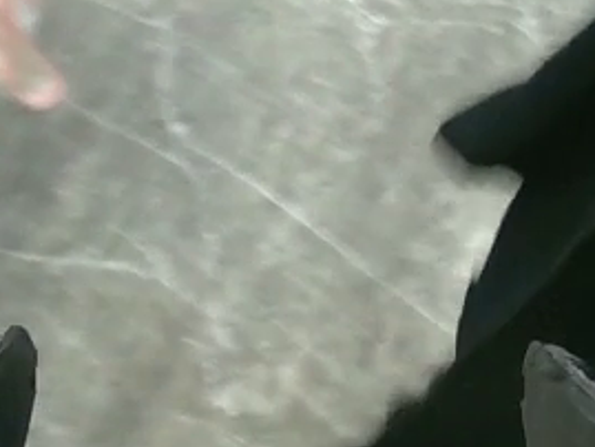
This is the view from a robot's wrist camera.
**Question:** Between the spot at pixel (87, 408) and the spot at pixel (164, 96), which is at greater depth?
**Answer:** The spot at pixel (164, 96) is more distant.

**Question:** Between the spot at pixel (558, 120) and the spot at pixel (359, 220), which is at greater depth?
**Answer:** The spot at pixel (359, 220) is more distant.

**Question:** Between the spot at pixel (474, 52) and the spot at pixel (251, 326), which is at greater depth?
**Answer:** The spot at pixel (474, 52) is more distant.

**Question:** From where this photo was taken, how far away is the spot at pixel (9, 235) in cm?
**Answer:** Somewhere near 65.6 centimeters.

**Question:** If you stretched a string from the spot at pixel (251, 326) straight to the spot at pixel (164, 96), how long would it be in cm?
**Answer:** Best guess: 24.4 centimeters.

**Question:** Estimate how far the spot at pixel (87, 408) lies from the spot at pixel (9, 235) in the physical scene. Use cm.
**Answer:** Straight line: 16.5 centimeters.

